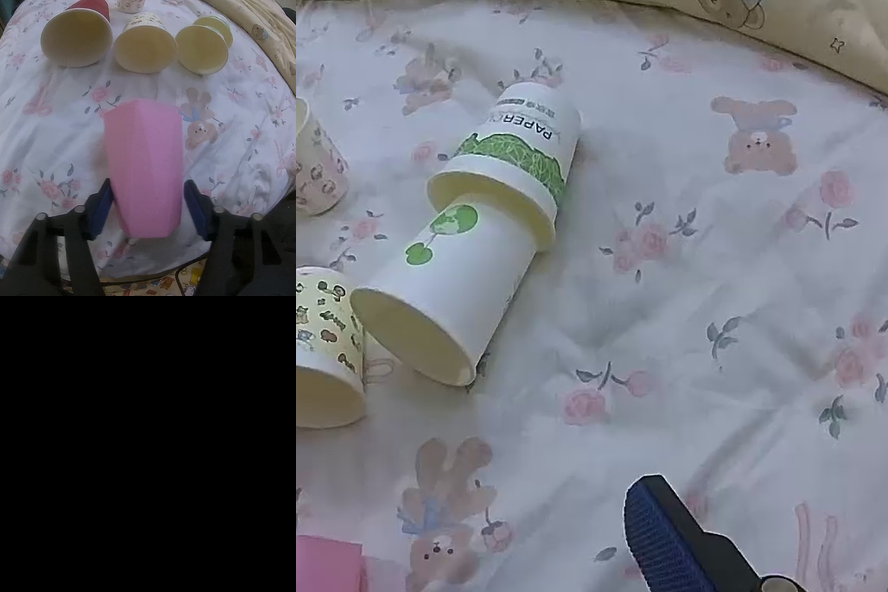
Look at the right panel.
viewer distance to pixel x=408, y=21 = 44 centimetres.
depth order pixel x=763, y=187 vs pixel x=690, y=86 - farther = Pixel x=690, y=86.
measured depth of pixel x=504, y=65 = 36 centimetres.
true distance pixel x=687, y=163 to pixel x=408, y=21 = 33 centimetres.
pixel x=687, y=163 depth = 29 centimetres.
